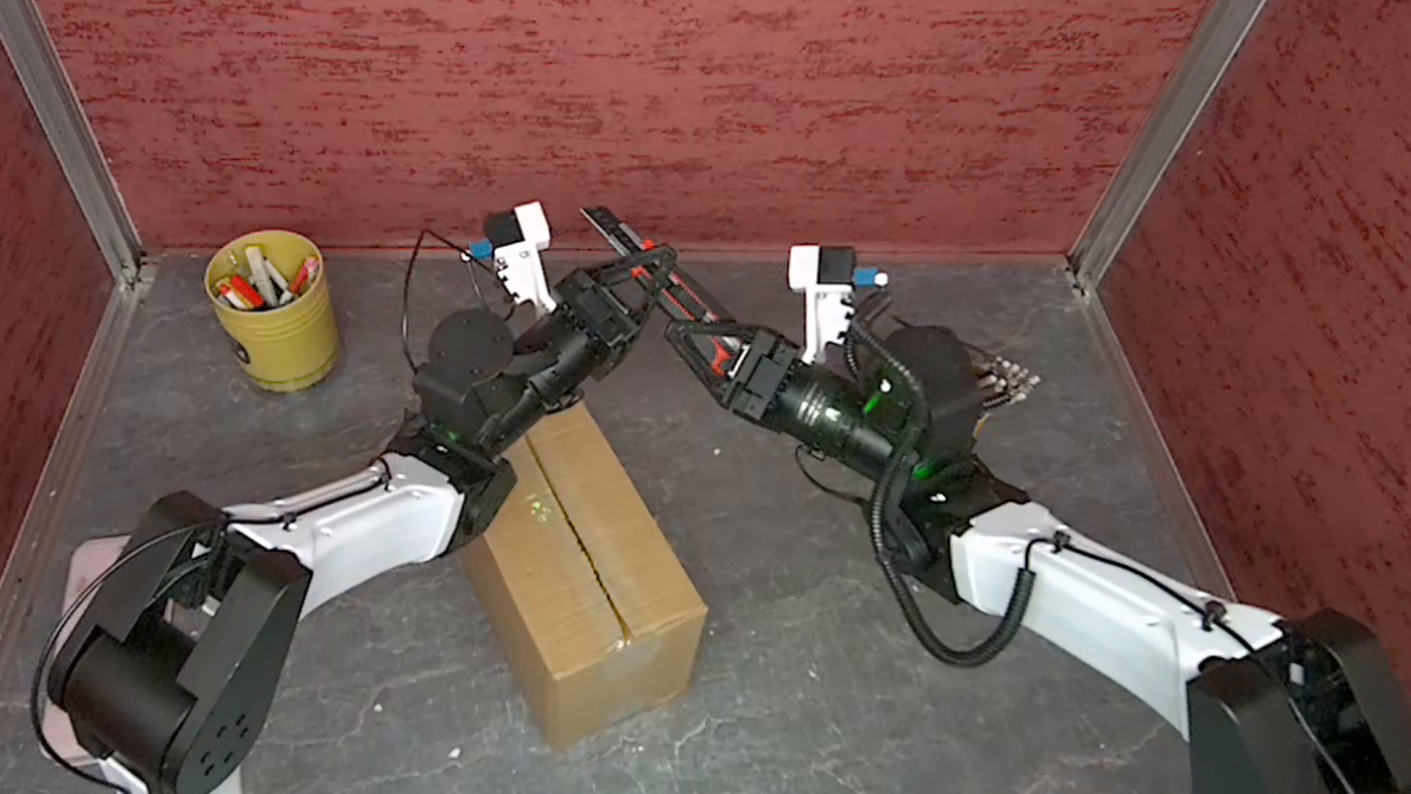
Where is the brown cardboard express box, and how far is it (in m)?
(612, 623), 0.764 m
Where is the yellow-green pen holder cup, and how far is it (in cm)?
(270, 287), 105.2 cm
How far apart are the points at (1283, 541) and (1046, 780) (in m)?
0.340
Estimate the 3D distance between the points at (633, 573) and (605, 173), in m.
0.533
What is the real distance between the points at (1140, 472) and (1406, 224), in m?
0.343
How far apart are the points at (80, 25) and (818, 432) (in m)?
0.837
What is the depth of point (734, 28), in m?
1.014
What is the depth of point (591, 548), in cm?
80.4
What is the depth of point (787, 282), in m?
0.756
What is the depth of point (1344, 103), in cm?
87.5
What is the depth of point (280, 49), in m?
1.040
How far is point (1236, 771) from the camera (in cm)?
45.2
